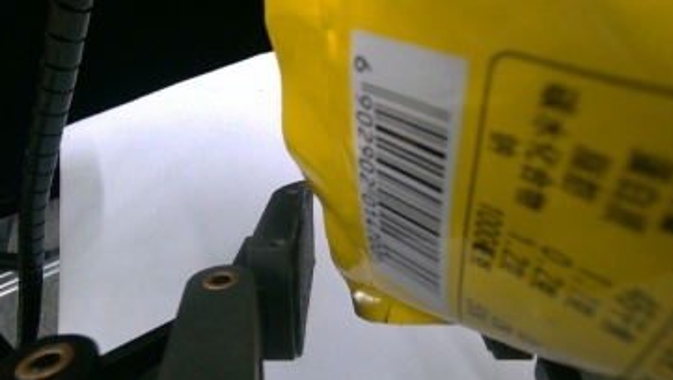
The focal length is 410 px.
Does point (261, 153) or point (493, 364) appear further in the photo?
point (261, 153)

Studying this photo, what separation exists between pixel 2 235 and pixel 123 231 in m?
1.303

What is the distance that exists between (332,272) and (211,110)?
0.186m

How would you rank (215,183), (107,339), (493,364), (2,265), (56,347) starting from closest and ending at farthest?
(56,347)
(493,364)
(107,339)
(215,183)
(2,265)

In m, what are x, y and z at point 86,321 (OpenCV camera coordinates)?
(-0.129, 0.068, 0.213)

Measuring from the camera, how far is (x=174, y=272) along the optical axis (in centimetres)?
22.4

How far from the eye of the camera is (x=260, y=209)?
0.246 metres

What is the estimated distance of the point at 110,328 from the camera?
20.7cm

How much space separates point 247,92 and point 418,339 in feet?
0.796

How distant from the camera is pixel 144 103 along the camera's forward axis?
348mm

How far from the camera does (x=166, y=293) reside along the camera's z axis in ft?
0.710

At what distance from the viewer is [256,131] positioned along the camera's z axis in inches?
11.75

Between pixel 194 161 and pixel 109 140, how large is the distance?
0.087m

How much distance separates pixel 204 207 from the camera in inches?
10.02

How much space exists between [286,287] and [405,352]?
11.4 centimetres

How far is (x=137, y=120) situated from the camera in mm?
333

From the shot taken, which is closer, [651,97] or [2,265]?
[651,97]

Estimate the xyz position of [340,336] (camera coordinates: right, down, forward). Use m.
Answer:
(0.002, 0.067, 0.184)

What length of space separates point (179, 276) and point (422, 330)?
0.431ft

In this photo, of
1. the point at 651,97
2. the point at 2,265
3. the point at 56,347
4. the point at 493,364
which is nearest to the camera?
the point at 651,97

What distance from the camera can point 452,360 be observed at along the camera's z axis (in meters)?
0.168

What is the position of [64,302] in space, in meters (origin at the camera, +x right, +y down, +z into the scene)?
(-0.149, 0.062, 0.225)

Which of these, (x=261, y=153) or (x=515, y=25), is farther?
(x=261, y=153)
